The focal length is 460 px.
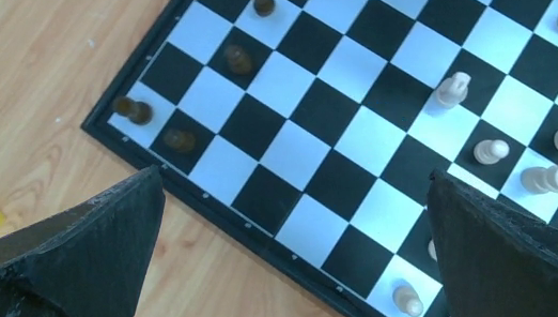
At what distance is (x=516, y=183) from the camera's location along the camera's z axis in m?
0.296

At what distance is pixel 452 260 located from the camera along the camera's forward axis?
126mm

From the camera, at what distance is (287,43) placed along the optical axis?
32.2 centimetres

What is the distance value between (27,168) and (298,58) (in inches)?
8.72

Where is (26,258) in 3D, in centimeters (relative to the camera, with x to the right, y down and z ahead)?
(-4.2, 1.7, 8.0)

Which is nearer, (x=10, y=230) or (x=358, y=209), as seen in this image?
(x=358, y=209)

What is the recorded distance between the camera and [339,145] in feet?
1.022

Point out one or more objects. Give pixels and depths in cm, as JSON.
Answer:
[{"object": "board", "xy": [371, 57], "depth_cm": 31.4}]

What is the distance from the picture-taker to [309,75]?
0.318m

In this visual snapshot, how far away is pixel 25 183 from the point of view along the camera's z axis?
35.7 centimetres

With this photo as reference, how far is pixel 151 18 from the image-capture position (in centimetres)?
35.8

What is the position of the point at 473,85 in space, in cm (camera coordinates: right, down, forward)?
(13.2, -5.0, 30.4)

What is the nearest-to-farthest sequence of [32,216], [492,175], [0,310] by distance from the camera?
[0,310] < [492,175] < [32,216]

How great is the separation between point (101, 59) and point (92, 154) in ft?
0.243

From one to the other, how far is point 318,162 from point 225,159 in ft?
0.209

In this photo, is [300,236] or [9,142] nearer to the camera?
[300,236]

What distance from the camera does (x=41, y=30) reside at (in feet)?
1.205

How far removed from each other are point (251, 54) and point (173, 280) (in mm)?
169
